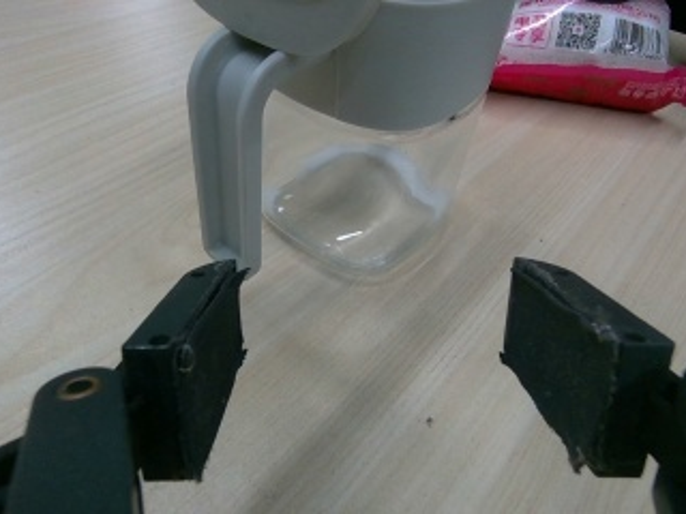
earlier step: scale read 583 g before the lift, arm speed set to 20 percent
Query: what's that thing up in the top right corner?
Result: a pinkish-red and white plastic packet
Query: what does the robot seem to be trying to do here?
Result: it looks like it's reaching to grab the clear container by its grey handle.
Query: How far does the camera sit from pixel (76, 50) in millimetres? Use a full sentence.
Result: Along the camera's viewing axis, pixel (76, 50) is 300 millimeters out.
Query: How far away does the jar seen at (363, 202) sit from the point where this was shot in millimetres? Use a full sentence.
Result: The distance from the camera to the jar seen at (363, 202) is 213 millimeters.
Query: closest to cam between pixel (196, 414) and pixel (31, 101)? Use a full sentence.
Result: Comparing pixel (196, 414) with pixel (31, 101), the nearer to the camera is pixel (196, 414).
Query: Depth of pixel (367, 215) from the viewer in millimetres? Use a full sentence.
Result: The distance between the lens and pixel (367, 215) is 207 millimeters.
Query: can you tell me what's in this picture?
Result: two black gripper jaws are open in front of a clear container with a grey top and handle on a light wood-look table, with a red and white packet behind it.
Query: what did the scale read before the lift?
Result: 583 g
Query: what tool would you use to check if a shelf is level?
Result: a spirit level
